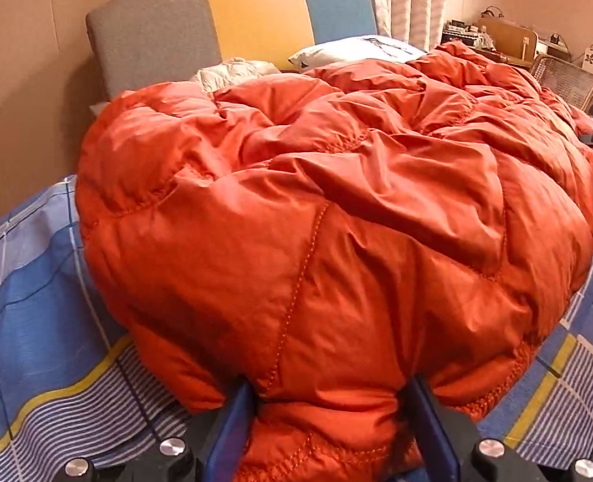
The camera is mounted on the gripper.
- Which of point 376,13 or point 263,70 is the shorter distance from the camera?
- Point 263,70 is in front.
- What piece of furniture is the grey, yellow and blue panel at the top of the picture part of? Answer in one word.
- Bed
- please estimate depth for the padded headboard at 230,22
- Roughly 983 millimeters from the viewpoint.
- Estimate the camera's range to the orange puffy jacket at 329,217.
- Roughly 104 millimeters.
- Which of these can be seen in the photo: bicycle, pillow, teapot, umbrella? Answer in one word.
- Pillow
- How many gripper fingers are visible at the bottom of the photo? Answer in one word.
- Two
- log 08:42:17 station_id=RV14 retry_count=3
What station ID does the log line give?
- The log line gives the station ID as RV14.
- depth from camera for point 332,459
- Its depth is about 87 millimeters.
